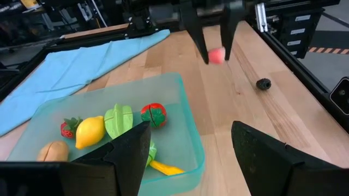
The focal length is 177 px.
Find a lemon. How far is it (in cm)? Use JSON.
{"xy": [90, 131], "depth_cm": 28.7}
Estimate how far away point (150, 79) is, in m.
0.318
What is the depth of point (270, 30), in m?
0.615
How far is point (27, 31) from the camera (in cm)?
314.3
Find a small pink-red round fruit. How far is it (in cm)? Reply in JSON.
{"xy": [216, 55], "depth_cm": 28.4}
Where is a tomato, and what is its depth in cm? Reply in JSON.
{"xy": [153, 115], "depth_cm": 28.8}
